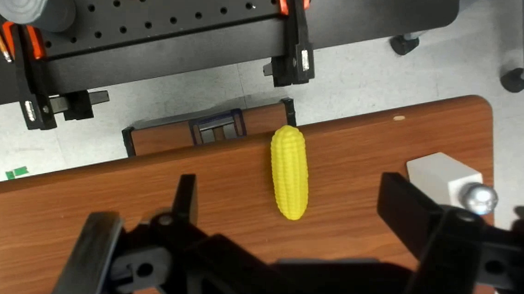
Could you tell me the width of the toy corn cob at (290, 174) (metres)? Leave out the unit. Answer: 0.033
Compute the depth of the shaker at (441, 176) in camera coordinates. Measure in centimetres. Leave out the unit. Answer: 29.4
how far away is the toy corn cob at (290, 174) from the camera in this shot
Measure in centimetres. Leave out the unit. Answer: 31.1
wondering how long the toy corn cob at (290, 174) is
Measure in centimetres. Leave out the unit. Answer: 9.3
